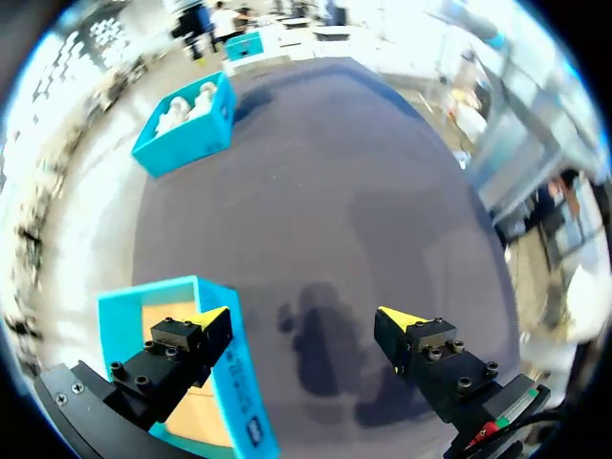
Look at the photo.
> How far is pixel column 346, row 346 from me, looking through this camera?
around 0.310 m
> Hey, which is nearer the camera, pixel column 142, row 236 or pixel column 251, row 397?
pixel column 251, row 397
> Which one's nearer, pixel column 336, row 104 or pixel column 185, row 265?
pixel column 185, row 265
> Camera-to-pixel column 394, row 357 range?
around 0.079 m
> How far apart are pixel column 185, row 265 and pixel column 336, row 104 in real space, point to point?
around 0.644 m
